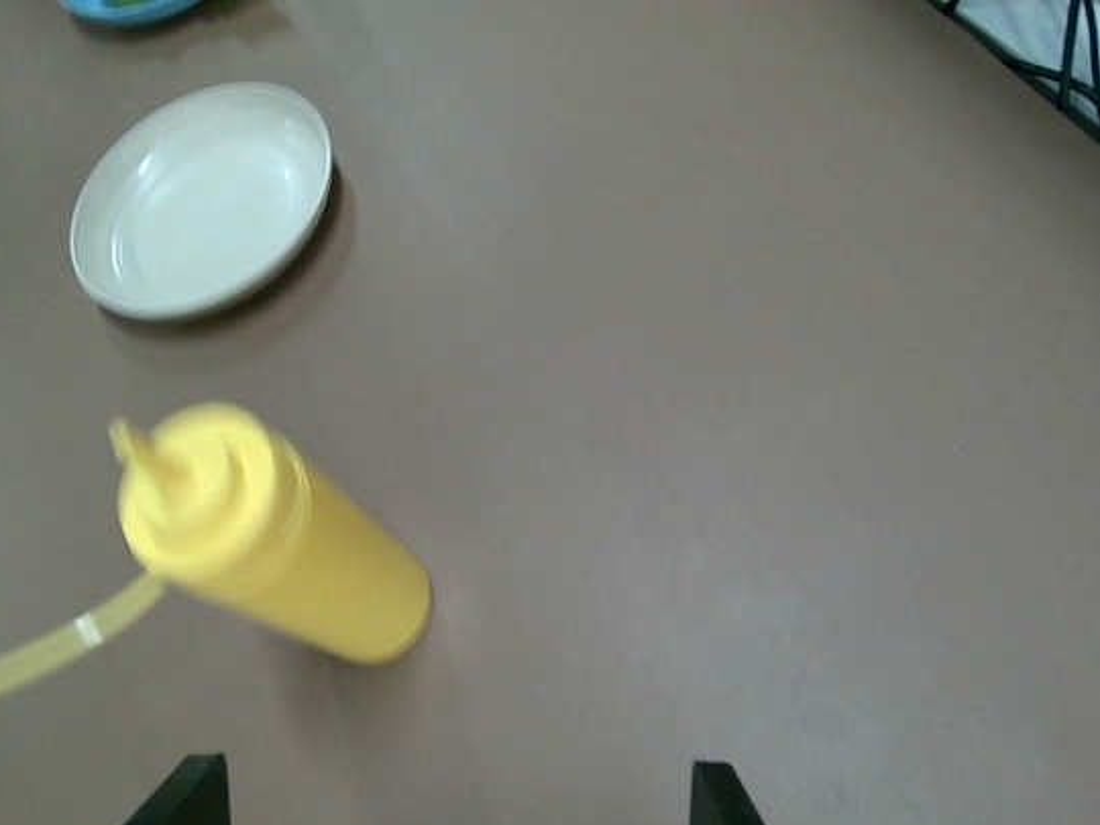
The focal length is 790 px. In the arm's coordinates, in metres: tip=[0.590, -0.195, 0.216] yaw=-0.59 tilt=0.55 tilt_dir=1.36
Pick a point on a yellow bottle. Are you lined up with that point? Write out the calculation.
Yellow bottle: pixel (231, 518)
Going straight down, the gripper lands at: (599, 798)
Gap right in the image ≈ -0.099 m
Gap up in the image ≈ 0.087 m
Image right, in the arm's axes = (cos(yaw), sin(yaw)) = (cos(-0.59), sin(-0.59)) = (0.831, -0.556)
Image up, in the arm's axes = (-sin(yaw), cos(yaw)) = (0.556, 0.831)
Move = gap right · image right + gap up · image up = -0.099 · (0.831, -0.556) + 0.087 · (0.556, 0.831) = (-0.034, 0.127) m
Target = tip + move = (0.590, -0.195) + (-0.034, 0.127) = (0.556, -0.068) m
Distance to move = √((-0.034)² + 0.127²) = 0.131 m
Lined up (within 0.02 m)? 0.131 ≥ 0.02, so no
